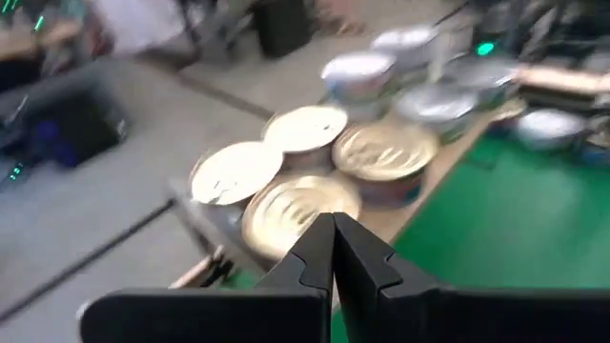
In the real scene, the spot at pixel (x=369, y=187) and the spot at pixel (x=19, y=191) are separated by 2.85m, point to point.
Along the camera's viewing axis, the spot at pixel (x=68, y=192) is 2.08m out.
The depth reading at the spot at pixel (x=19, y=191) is 2.18m.
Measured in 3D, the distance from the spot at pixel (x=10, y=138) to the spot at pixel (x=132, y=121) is 0.81m.
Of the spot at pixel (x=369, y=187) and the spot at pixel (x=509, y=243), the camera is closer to the spot at pixel (x=369, y=187).
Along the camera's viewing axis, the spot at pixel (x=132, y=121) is 2.74m out.
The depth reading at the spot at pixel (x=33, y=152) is 2.30m.
